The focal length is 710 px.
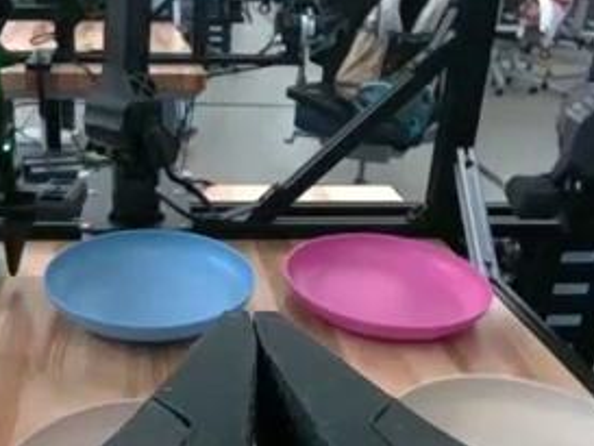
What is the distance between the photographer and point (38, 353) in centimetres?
56.9

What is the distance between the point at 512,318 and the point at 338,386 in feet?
2.160

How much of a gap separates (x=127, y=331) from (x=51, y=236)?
253mm

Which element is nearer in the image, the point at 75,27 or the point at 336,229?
the point at 336,229

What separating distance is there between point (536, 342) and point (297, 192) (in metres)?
0.300

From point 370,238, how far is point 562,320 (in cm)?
31.0

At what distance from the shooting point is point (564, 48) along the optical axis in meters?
5.651

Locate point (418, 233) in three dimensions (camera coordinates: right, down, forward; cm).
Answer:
(14.0, 1.3, 86.6)

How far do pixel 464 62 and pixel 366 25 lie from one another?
6.244ft

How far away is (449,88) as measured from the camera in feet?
2.642

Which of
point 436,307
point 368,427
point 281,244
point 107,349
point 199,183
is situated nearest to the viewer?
point 368,427

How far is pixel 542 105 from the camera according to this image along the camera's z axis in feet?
16.567

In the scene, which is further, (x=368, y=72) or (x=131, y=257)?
(x=368, y=72)

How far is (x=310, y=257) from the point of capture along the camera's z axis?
751 millimetres

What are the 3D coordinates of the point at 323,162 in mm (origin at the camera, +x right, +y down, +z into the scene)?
(26, -69, 813)

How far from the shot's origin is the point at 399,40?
2.477 metres

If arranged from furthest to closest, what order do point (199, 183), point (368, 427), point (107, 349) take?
point (199, 183) > point (107, 349) > point (368, 427)

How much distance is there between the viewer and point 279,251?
0.797 metres

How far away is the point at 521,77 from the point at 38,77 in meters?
4.329

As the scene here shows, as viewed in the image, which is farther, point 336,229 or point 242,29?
point 242,29

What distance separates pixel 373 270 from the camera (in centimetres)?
76.4

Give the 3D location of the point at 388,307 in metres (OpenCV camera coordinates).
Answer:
(0.084, 0.081, 0.695)

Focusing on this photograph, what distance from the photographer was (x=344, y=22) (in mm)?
2714
